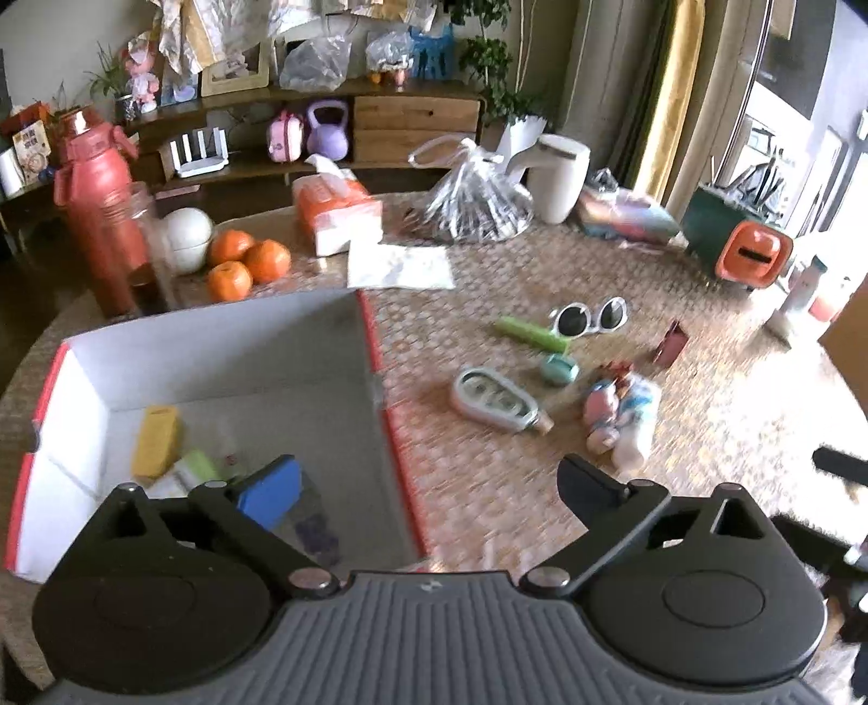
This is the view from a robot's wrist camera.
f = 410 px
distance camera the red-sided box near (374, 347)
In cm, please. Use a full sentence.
Seen from the camera, the red-sided box near (374, 347) lies at a depth of 26.4 centimetres.

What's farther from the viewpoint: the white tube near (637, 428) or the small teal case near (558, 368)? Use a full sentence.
Given the white tube near (637, 428) and the small teal case near (558, 368), the farther one from the lens is the small teal case.

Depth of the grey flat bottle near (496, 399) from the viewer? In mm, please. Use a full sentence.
Looking through the camera, the grey flat bottle near (496, 399) is about 362 millimetres away.

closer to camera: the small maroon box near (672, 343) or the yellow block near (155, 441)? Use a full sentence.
Of the small maroon box near (672, 343) and the yellow block near (155, 441), the lower depth value goes to the yellow block.

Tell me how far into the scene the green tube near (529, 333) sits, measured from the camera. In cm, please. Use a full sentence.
From the viewpoint of this photo, the green tube near (529, 333) is 42.6 centimetres away.

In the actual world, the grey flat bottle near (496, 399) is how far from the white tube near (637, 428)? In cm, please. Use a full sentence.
The grey flat bottle near (496, 399) and the white tube near (637, 428) sit about 13.3 centimetres from each other.

